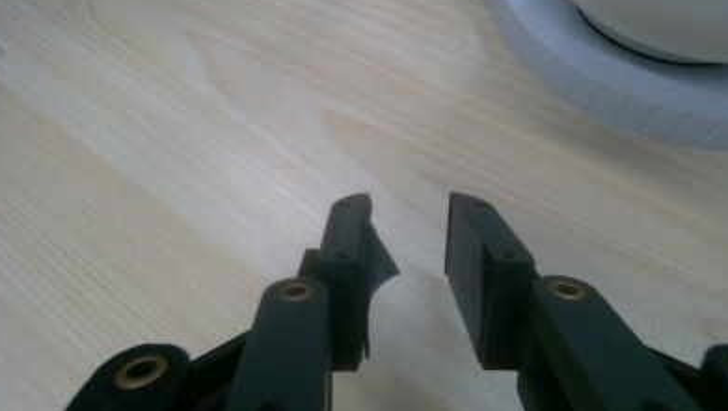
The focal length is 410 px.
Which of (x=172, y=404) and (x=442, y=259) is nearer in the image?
(x=172, y=404)

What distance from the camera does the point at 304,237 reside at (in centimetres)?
13.8

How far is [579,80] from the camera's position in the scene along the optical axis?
14.9 centimetres

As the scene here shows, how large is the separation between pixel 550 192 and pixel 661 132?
48 millimetres

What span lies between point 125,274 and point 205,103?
7.5cm

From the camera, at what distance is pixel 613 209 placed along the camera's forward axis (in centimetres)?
13.5

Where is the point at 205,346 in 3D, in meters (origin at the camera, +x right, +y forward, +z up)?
(-0.048, 0.124, -0.043)

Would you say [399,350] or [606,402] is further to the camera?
[399,350]

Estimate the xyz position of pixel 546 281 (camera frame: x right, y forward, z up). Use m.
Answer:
(0.032, 0.071, -0.014)

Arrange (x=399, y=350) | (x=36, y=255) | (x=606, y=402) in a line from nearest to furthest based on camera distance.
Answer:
(x=606, y=402)
(x=399, y=350)
(x=36, y=255)

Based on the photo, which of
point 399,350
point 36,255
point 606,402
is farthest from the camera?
point 36,255

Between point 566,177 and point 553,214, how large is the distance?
0.016 m

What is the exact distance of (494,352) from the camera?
77 mm

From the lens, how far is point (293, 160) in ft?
0.503

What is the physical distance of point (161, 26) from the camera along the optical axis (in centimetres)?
19.4

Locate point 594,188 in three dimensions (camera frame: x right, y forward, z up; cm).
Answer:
(8.1, 13.9, 0.6)

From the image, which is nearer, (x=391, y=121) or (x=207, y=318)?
(x=207, y=318)

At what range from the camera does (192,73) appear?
17.8cm

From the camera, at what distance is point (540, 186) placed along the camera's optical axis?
14.1 cm

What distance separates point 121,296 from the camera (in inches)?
5.25

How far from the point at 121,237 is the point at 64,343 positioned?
3.7cm

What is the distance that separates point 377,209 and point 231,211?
0.170ft

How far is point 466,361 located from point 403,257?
0.119ft
